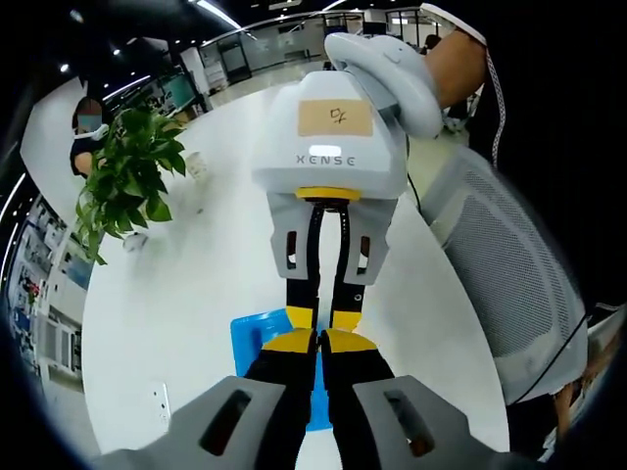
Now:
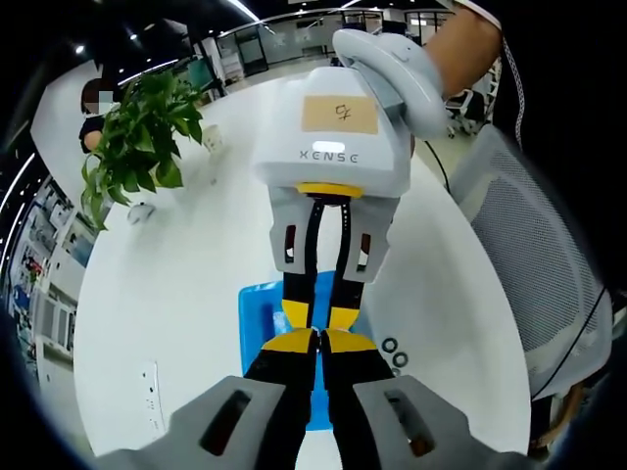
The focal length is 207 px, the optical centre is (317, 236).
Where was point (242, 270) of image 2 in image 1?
[232, 300]
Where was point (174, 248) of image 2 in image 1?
[170, 278]
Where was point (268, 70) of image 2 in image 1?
[252, 77]
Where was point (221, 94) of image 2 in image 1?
[205, 110]
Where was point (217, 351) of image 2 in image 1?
[216, 370]
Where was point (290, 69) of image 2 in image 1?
[274, 75]
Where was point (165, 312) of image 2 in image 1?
[168, 338]
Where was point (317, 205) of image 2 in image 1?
moved
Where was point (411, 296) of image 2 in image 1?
[380, 318]
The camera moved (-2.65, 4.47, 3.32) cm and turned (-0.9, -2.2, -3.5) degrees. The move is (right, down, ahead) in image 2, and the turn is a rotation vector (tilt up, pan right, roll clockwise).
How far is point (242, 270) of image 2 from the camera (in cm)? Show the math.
Match in image 1: (232, 300)
Lens distortion: too large to triangulate
Depth by eye ≈ 30.5 cm
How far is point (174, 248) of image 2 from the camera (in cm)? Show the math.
Match in image 1: (170, 278)
Lens distortion: too large to triangulate
Depth by eye ≈ 36.0 cm
